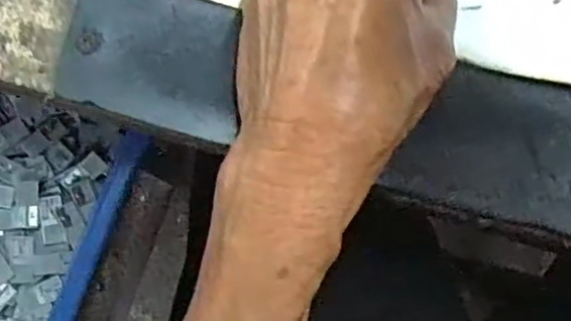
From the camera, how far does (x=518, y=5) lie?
259 millimetres

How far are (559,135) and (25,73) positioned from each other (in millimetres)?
204

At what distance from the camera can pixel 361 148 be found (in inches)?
7.50

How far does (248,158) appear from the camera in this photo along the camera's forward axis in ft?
0.67

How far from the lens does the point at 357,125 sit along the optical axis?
189 millimetres

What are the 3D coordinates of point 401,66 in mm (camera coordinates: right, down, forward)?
(35, -29, 195)

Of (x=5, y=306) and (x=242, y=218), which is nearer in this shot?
(x=242, y=218)

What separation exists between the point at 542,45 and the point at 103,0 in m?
0.17

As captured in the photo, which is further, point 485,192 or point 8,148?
point 8,148

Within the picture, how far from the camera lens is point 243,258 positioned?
19.8 cm

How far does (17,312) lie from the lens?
1.182 feet

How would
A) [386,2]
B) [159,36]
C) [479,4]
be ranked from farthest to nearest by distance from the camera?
1. [479,4]
2. [159,36]
3. [386,2]

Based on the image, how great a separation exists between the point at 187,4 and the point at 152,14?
14 millimetres

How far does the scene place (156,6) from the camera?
235 millimetres

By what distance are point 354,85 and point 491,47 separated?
8.6 centimetres

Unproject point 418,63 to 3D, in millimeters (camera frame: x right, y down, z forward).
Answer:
(41, -30, 200)

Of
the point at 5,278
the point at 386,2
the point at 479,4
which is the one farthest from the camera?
the point at 5,278

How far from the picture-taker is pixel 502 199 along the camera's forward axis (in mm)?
244

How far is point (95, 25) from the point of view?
23.1cm

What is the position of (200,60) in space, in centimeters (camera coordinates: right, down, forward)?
(-3.2, -3.8, 23.4)

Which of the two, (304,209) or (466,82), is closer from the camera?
(304,209)

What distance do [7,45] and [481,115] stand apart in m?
0.18

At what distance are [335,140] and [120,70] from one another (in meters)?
0.09
